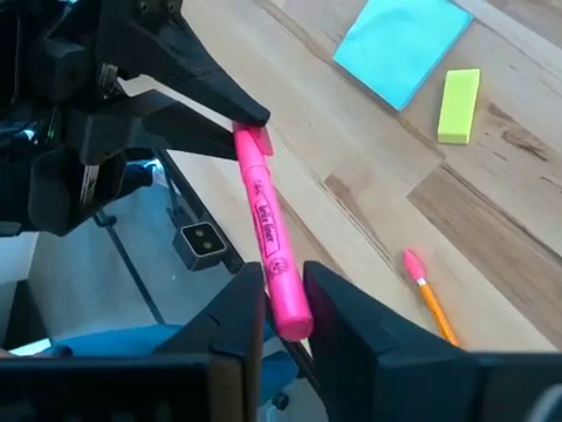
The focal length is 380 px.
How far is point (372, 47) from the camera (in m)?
0.303
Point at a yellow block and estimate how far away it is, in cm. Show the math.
Position in the image: (458, 103)
Edge pixels: (451, 144), (464, 70)
Size in pixels = sqrt((464 - 451)^2 + (144 - 70)^2) = 75 px
Physical size: about 5.1 cm
Depth = focal length * physical size / size in pixels = 380 * 5.1 / 75 = 25.8 cm
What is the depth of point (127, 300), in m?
2.427
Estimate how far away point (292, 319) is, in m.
0.089
